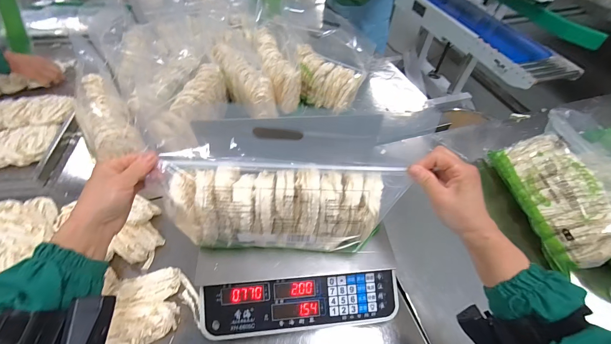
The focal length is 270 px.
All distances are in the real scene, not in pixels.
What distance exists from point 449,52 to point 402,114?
1.514 metres

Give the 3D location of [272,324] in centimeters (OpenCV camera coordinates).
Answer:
(-5.6, 25.9, 45.8)

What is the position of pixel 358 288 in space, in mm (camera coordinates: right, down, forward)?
(93, 206, 473)

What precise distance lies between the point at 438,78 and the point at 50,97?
2.272 metres

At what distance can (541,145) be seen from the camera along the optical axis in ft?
2.155

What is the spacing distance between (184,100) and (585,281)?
1.024 metres

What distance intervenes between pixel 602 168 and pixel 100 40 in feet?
4.281

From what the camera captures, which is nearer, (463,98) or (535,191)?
(535,191)

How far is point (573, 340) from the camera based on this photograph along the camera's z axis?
246 mm

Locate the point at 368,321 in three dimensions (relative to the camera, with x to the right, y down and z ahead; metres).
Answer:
(0.110, 0.260, 0.468)

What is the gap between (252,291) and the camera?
1.520ft

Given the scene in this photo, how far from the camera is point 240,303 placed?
45.9 cm

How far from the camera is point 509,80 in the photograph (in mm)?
1210

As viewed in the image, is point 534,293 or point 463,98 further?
point 463,98

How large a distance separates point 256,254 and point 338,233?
14.6 centimetres

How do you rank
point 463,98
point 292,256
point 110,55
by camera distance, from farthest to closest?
point 463,98
point 110,55
point 292,256

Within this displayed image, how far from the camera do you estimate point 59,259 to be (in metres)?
0.271

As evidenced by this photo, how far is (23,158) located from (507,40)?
6.859 feet

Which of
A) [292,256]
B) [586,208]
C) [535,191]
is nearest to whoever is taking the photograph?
[292,256]

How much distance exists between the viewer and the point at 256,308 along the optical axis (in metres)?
0.463

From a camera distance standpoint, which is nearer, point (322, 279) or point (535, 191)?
point (322, 279)

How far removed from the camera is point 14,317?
9.54 inches

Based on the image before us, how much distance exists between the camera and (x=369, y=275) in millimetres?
478
